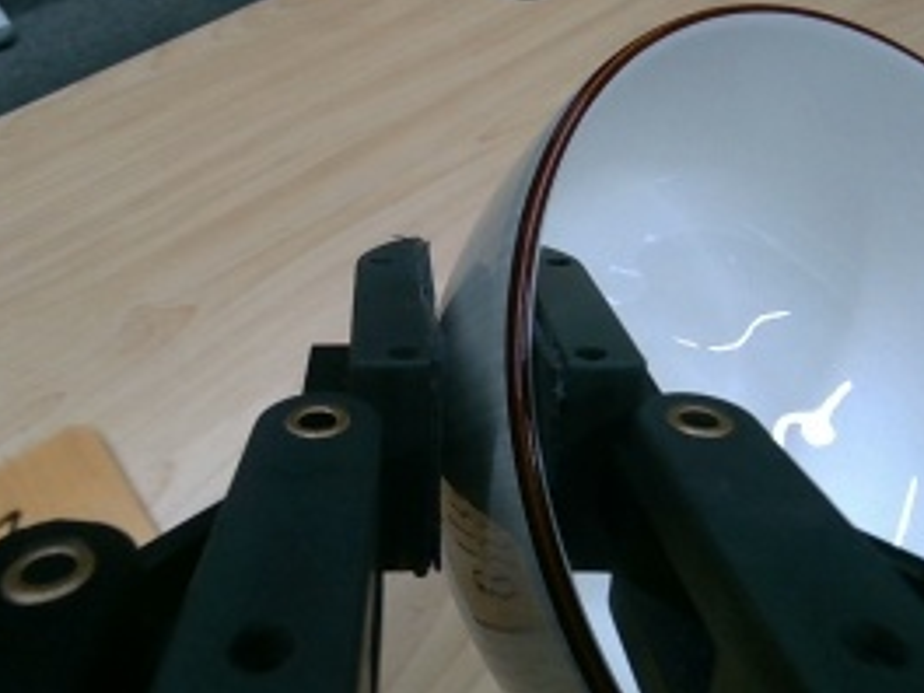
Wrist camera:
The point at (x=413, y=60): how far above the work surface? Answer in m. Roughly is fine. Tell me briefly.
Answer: It's 0.00 m up.
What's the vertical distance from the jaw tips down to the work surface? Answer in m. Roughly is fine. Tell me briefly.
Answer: The tips are 0.20 m up.
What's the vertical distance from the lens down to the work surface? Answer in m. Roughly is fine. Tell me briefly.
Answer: The camera is at 0.29 m.
